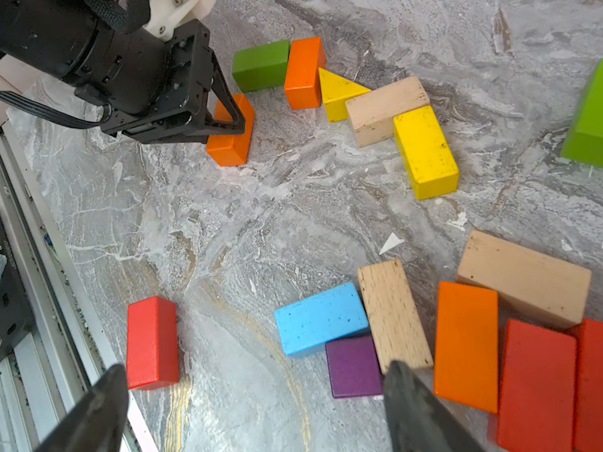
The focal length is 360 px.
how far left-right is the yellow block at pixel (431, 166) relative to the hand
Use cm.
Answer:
12.0 right
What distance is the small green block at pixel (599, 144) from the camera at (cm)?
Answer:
22.8
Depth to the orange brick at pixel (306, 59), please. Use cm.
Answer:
34.2
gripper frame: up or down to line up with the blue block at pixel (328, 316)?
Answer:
down
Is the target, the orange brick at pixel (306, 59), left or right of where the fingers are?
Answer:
right
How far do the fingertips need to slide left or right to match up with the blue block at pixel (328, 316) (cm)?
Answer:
4.3 right
